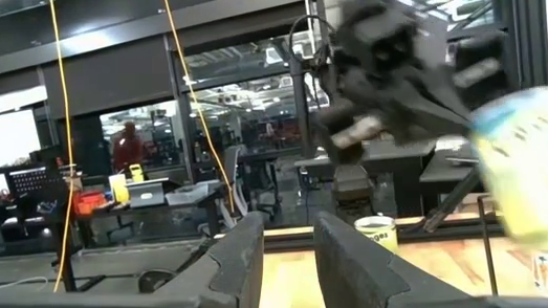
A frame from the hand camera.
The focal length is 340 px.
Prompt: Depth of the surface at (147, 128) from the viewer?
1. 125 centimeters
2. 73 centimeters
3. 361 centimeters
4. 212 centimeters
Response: 3

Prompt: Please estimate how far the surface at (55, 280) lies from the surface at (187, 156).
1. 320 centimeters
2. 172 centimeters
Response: 2

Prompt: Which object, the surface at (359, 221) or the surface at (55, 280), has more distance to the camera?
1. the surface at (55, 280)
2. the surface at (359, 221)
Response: 1

